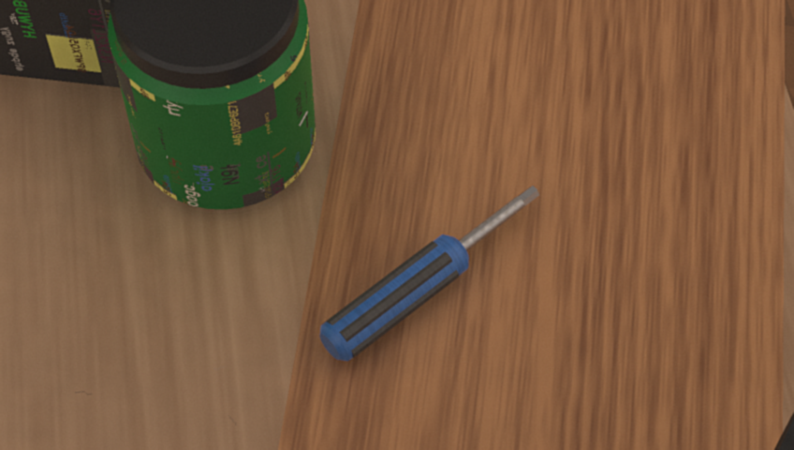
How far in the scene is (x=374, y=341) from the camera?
71.1 centimetres

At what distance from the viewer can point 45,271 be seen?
2.439 feet

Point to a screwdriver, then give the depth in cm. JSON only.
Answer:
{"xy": [408, 286], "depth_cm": 71.5}

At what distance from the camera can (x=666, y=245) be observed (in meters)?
0.751

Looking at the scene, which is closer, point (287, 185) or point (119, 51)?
point (119, 51)

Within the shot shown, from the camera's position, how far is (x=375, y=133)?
30.84 inches

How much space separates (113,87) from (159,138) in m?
0.097

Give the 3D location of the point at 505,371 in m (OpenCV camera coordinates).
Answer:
(0.050, 0.067, 0.717)

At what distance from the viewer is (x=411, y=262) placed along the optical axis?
722mm

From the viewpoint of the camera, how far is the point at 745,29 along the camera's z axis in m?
0.818

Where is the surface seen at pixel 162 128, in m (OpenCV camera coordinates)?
(-0.106, -0.043, 0.704)

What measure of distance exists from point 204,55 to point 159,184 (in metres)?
0.107

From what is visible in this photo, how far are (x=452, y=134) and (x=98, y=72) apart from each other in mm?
181

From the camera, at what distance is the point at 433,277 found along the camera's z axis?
72.0 cm

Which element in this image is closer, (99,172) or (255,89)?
(255,89)

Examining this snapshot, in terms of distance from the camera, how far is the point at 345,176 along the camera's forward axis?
770 millimetres

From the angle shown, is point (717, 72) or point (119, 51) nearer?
point (119, 51)

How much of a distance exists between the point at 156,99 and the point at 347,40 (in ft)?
0.518
